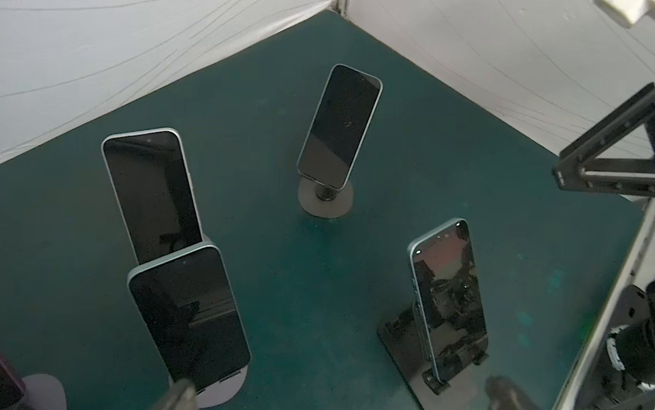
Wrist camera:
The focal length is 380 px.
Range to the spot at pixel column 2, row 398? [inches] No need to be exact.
It's 13 inches away.
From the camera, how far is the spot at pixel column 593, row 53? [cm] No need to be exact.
The spot at pixel column 593, row 53 sits about 57 centimetres away.
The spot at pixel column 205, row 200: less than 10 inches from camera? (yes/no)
no
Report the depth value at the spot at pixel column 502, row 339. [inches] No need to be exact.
The spot at pixel column 502, row 339 sits about 18 inches away.
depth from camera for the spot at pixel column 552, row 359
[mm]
Roughly 454 millimetres.
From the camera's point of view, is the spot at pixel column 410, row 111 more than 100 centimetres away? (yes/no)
no
